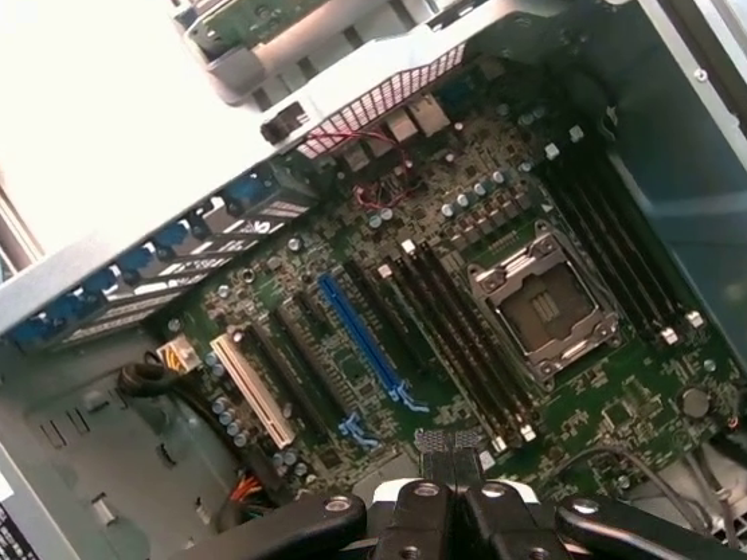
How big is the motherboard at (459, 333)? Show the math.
True size ~ 31.3 cm
Edges: (255, 464), (642, 217)
Size in the image = sqrt((642 - 255)**2 + (464 - 217)**2) = 459 px
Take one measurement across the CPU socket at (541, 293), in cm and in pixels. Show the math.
True size ~ 8.4 cm
Edges: (514, 253), (582, 354)
Size in the image = sqrt((582 - 514)**2 + (354 - 253)**2) = 122 px
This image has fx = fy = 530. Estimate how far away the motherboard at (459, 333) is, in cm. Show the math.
Depth = focal length * true size / size in the image = 530 * 31.3 / 459 = 36.1 cm
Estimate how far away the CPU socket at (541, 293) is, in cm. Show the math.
Depth = focal length * true size / size in the image = 530 * 8.4 / 122 = 36.5 cm
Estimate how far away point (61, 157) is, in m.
0.380
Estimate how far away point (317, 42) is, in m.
0.382
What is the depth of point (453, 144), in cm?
36.4
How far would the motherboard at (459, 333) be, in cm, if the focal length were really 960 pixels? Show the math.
Depth = focal length * true size / size in the image = 960 * 31.3 / 459 = 65.5 cm
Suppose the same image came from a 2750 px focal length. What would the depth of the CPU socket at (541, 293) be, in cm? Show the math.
Depth = focal length * true size / size in the image = 2750 * 8.4 / 122 = 189.3 cm
